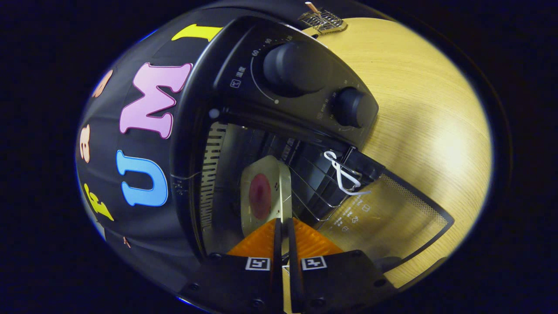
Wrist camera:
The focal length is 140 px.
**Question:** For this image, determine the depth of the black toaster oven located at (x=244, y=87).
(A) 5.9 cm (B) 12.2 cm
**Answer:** A

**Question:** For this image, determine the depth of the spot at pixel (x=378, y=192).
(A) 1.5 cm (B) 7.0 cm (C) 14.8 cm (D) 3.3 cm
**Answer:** C

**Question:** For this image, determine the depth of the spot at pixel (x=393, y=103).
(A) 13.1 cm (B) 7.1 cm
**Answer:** A

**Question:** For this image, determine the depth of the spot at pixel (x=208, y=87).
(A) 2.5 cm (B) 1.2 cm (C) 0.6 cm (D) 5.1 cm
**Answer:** D

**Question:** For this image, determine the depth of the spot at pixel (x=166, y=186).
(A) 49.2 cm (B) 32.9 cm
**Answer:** A

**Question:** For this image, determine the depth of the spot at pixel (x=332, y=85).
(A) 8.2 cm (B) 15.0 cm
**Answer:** A

